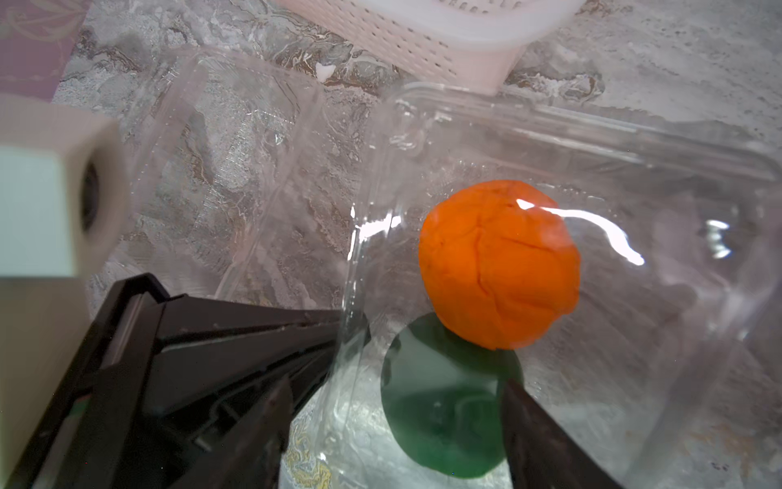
Operator: quick check: gripper to the left of the white basket seen at <457, 43>?
A) Yes B) No
Robot: A)
Operator: Is the straight-line separation between the bright orange seen at <498, 253> and the gripper's fingertips more than 0.1 meters?
A) Yes B) No
Robot: B)
Operator: Would the fingertips stop short of the white basket seen at <457, 43> with the gripper advancing 0.18 meters?
A) Yes B) No
Robot: B)
